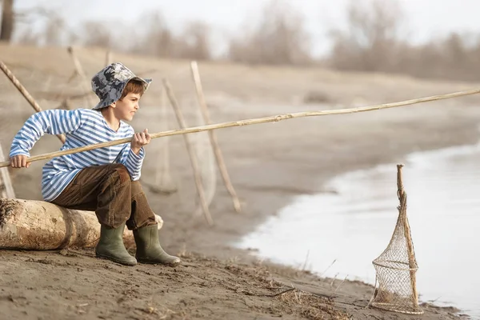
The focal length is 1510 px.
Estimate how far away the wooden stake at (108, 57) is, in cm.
1732.8
